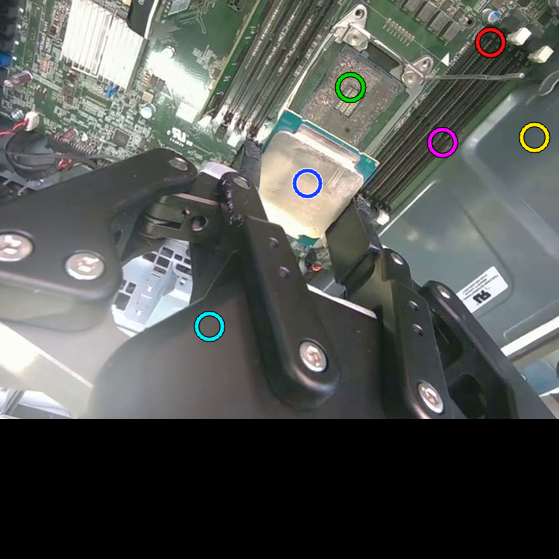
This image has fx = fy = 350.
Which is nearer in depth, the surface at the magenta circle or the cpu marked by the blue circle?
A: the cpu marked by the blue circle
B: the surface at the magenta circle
A
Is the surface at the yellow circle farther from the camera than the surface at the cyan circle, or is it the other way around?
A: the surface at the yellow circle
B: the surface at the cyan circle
A
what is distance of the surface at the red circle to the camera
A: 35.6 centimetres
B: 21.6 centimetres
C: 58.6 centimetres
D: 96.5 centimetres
B
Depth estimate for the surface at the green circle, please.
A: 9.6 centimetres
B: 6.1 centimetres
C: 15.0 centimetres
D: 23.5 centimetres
D
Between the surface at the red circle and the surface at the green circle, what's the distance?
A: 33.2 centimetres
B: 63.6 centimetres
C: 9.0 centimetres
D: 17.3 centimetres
C
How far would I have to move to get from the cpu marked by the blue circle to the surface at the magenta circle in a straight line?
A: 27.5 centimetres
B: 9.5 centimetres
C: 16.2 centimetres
C
